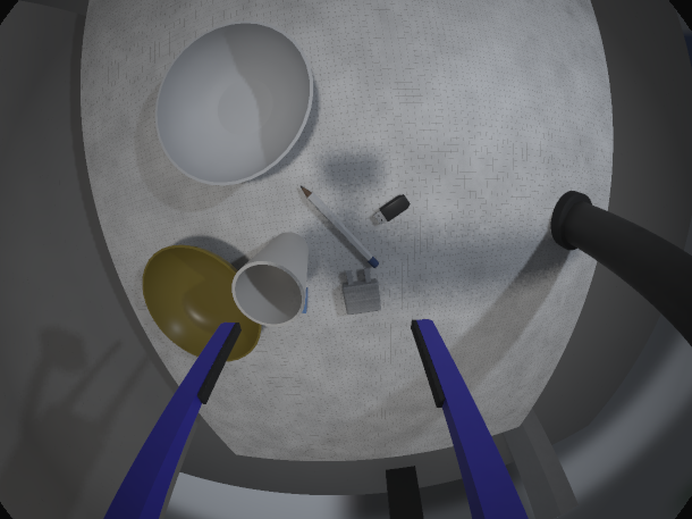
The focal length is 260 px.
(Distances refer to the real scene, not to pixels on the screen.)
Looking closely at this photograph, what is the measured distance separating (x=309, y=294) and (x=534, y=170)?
1.139 ft

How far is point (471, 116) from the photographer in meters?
0.245

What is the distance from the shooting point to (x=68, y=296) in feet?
1.024

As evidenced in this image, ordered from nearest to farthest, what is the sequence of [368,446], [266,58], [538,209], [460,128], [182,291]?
[266,58], [460,128], [538,209], [182,291], [368,446]

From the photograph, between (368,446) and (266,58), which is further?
(368,446)

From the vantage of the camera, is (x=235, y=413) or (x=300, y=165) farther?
(x=235, y=413)

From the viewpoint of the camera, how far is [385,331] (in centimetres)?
36.4

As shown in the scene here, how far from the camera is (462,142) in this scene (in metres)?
0.259

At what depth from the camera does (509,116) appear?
0.791ft

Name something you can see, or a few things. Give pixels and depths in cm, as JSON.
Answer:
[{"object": "pencil", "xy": [340, 227], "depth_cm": 29.2}, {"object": "cup", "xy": [272, 285], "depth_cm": 27.6}, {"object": "bowl", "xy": [234, 102], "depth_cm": 23.4}, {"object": "plug", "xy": [391, 209], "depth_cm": 28.4}]

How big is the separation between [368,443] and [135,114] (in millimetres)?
772

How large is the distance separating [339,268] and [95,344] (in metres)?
0.581

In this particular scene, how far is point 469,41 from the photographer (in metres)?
0.205

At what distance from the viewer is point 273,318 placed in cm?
23.4

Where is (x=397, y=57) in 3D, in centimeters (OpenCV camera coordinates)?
(5.6, -22.0, 22.0)

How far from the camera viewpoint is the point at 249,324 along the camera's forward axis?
0.331 meters

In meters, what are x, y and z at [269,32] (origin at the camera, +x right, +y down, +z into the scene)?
(-0.070, -0.212, 0.170)

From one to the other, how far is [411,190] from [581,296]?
1.355 feet
